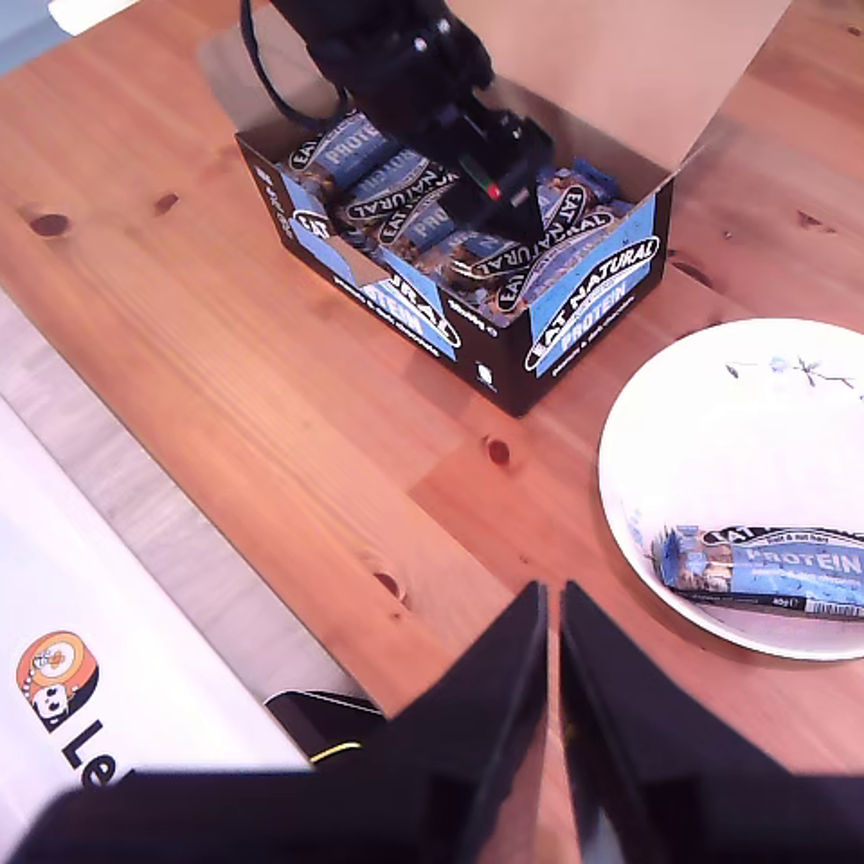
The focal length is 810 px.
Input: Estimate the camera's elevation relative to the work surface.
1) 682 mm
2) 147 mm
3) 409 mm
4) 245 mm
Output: 3) 409 mm
